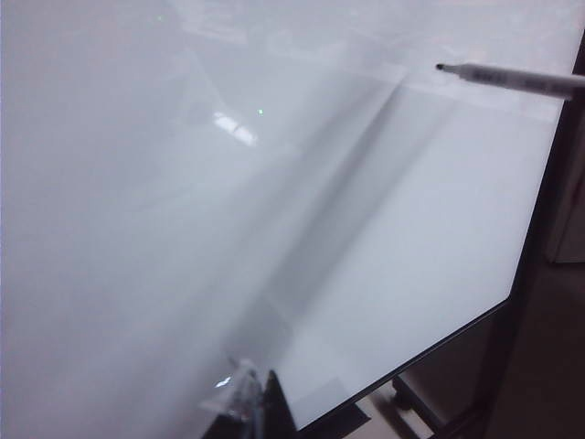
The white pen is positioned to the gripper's right.
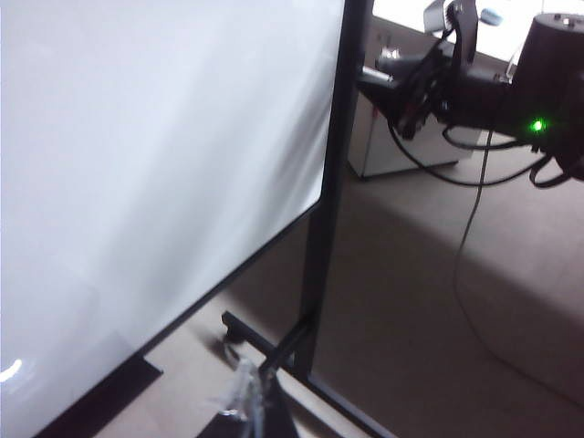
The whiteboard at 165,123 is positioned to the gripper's left.
